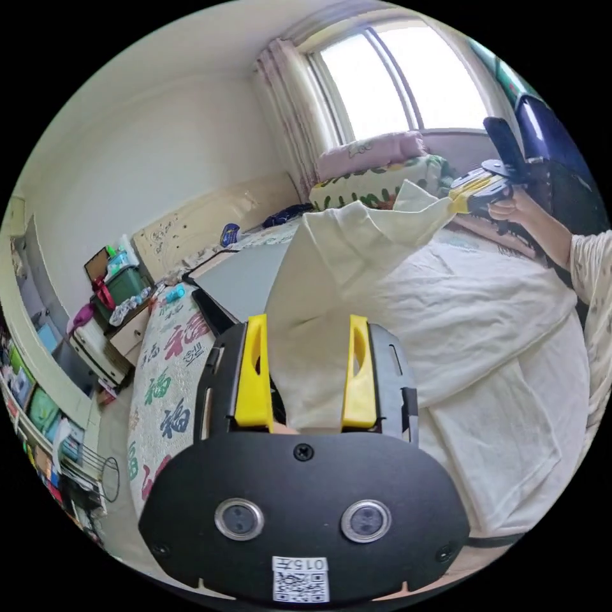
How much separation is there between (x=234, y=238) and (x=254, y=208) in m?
0.674

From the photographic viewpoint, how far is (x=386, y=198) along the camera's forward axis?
4.064 ft

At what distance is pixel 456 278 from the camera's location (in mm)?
421

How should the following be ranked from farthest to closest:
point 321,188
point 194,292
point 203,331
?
point 321,188 > point 194,292 > point 203,331

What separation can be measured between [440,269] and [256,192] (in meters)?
3.147

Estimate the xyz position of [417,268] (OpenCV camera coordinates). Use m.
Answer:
(0.359, -0.145, 0.515)

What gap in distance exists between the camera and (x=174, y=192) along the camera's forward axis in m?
1.901

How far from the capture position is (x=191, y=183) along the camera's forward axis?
79.09 inches

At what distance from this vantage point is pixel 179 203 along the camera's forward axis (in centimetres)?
200.7

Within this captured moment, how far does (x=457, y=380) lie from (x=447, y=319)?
150 millimetres

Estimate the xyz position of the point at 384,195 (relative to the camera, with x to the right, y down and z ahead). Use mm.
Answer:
(642, -979, 1237)

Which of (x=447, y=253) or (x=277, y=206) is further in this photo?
(x=277, y=206)

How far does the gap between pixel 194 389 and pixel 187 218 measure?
2792 millimetres

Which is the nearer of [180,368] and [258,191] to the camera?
[180,368]

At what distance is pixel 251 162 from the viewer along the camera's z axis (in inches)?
94.07

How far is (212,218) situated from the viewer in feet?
7.715

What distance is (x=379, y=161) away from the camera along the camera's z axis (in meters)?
1.195

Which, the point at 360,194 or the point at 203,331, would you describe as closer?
the point at 203,331

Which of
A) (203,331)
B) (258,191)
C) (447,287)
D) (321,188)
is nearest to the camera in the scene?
(447,287)

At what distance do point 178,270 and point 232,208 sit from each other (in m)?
1.395

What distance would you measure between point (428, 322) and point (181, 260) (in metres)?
2.863

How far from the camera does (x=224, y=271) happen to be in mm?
1306

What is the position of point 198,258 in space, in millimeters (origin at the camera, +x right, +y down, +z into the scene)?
(-1408, -699, 2019)
